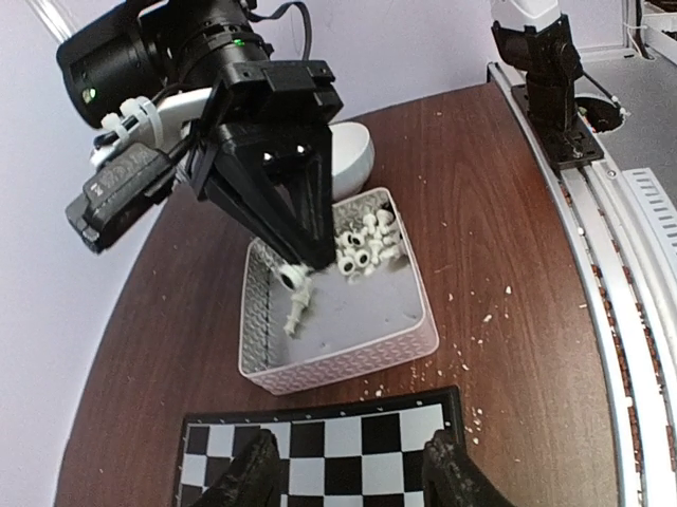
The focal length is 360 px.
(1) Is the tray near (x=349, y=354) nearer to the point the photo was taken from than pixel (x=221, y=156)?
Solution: no
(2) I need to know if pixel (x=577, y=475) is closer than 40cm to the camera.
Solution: yes
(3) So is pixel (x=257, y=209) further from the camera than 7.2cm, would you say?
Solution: yes
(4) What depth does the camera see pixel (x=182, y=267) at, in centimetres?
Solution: 53cm
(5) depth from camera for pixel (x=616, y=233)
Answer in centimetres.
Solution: 27cm
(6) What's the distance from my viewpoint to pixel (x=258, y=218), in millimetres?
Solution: 179mm
